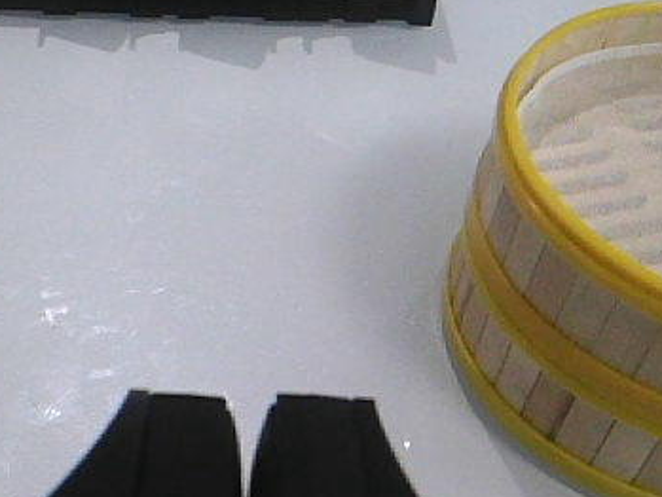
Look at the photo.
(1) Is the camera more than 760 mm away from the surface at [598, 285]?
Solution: no
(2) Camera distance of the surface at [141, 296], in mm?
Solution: Close to 480 mm.
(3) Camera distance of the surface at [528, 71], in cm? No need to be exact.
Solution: Depth: 43 cm.
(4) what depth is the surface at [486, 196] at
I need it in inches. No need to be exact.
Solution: 17 in.
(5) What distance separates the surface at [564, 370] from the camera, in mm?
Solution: Its depth is about 399 mm.
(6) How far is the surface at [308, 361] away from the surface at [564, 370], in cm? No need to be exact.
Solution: It's about 13 cm.
